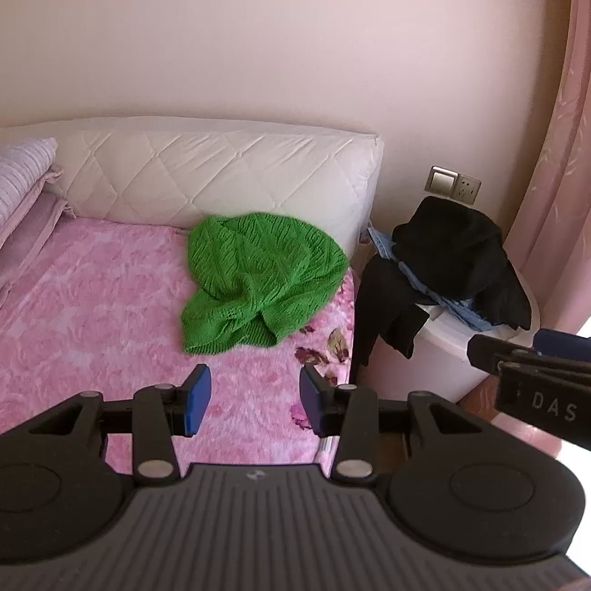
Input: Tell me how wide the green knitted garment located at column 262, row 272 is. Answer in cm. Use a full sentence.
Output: Width-wise, the green knitted garment located at column 262, row 272 comes in at 31.4 cm.
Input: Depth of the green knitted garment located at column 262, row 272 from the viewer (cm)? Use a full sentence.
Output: The distance between the lens and the green knitted garment located at column 262, row 272 is 72.0 cm.
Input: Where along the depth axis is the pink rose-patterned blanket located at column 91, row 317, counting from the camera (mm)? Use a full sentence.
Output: The range from the camera to the pink rose-patterned blanket located at column 91, row 317 is 705 mm.
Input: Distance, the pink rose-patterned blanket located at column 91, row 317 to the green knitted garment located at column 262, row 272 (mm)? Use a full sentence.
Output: The Euclidean distance from the pink rose-patterned blanket located at column 91, row 317 to the green knitted garment located at column 262, row 272 measures 394 mm.
